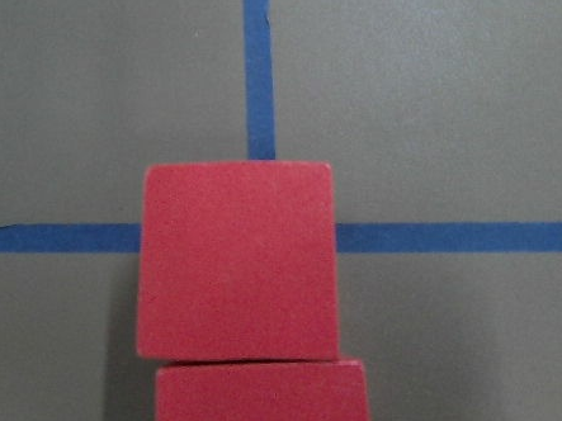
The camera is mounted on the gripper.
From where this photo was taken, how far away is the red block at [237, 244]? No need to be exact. 15 centimetres
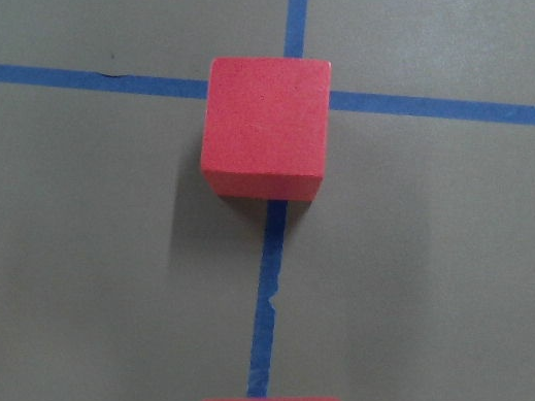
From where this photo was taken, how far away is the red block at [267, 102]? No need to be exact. 20 centimetres
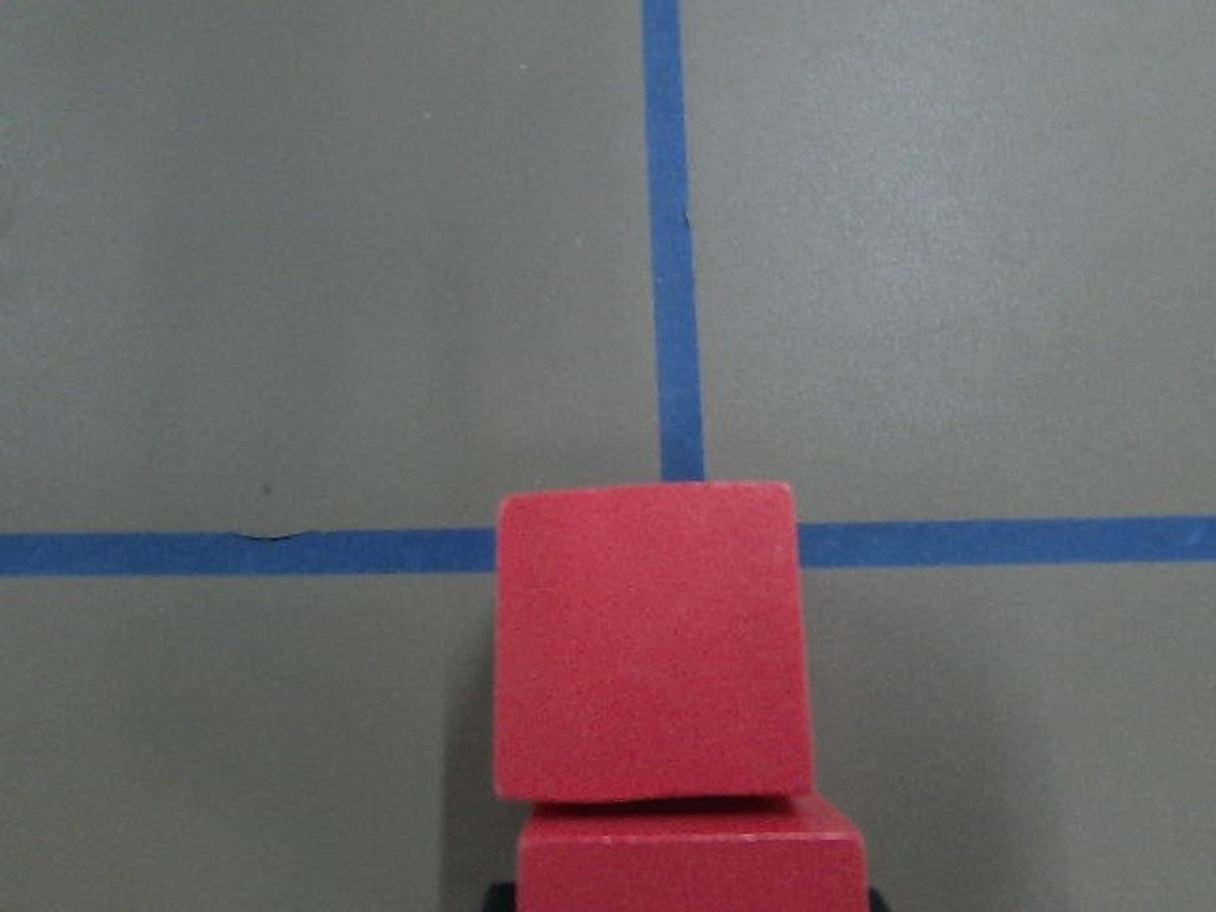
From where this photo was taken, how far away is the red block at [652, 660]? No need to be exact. 14 centimetres
